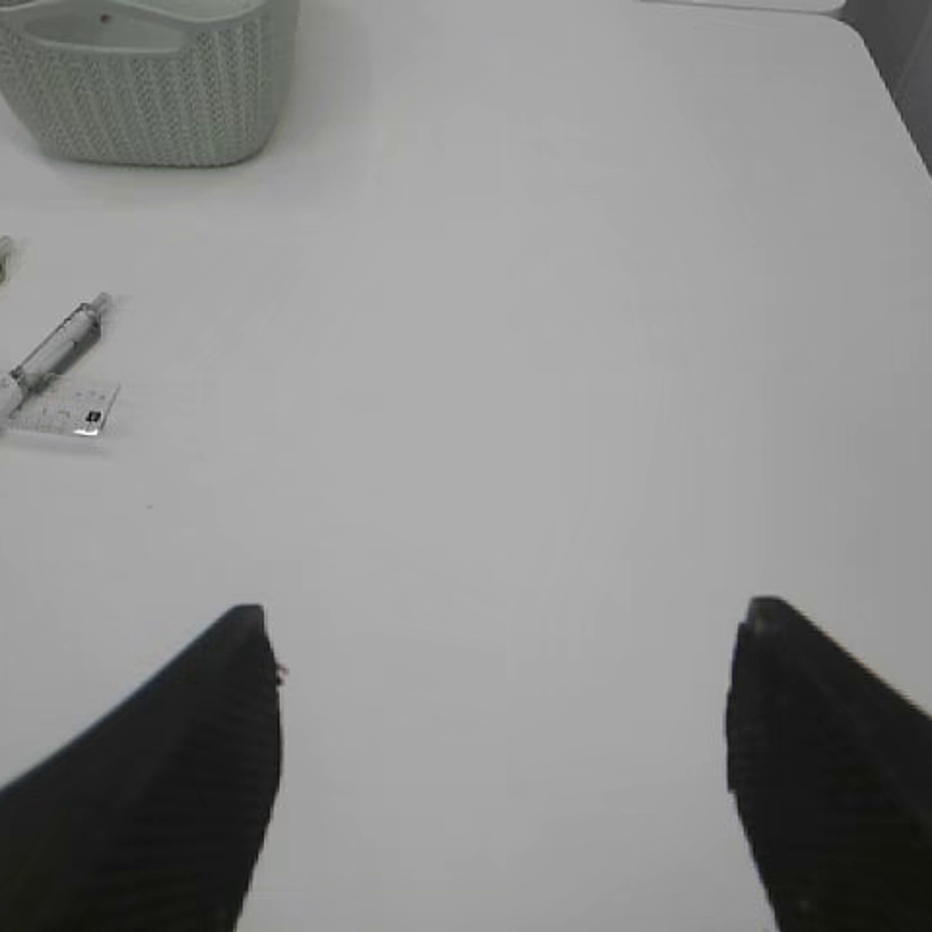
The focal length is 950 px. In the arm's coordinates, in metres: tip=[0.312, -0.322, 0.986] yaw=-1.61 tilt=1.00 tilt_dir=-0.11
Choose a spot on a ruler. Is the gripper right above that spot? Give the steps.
Ruler: at (2, 406)
Going straight down, the gripper lands at: (416, 887)
Gap right in the image ~ -0.175 m
Gap up in the image ~ 0.184 m
Image right, in the arm's axes = (cos(yaw), sin(yaw)) = (cos(-1.61), sin(-1.61)) = (-0.039, -0.999)
Image up, in the arm's axes = (-sin(yaw), cos(yaw)) = (0.999, -0.039)
Move = gap right * image right + gap up * image up = -0.175 * (-0.039, -0.999) + 0.184 * (0.999, -0.039) = (0.191, 0.168) m
Goal = tip + move = (0.312, -0.322) + (0.191, 0.168) = (0.503, -0.154) m
Distance to move = sqrt(0.191**2 + 0.168**2) = 0.254 m
Lined up (within 0.02 m)? 0.254 >= 0.02, so no
